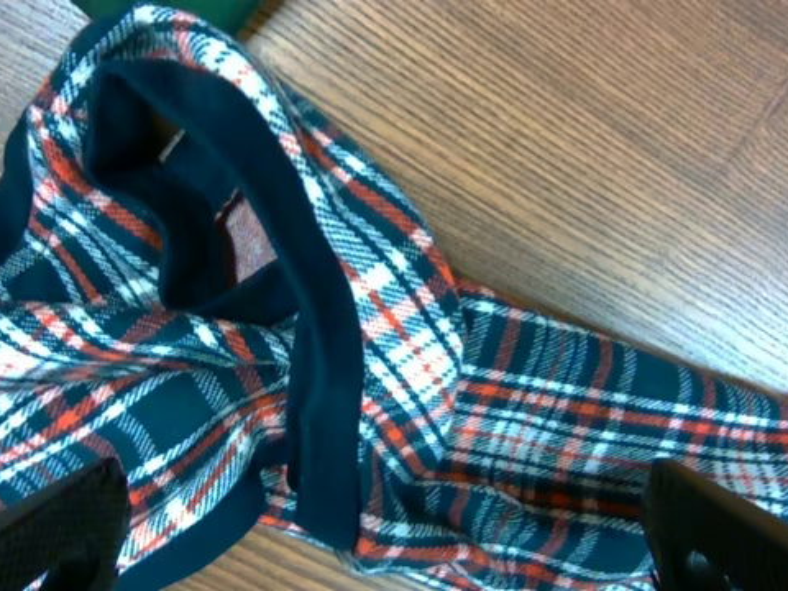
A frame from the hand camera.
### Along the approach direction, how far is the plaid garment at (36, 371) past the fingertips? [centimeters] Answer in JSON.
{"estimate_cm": 5.8}

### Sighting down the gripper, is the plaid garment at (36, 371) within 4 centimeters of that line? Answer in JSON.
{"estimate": false}

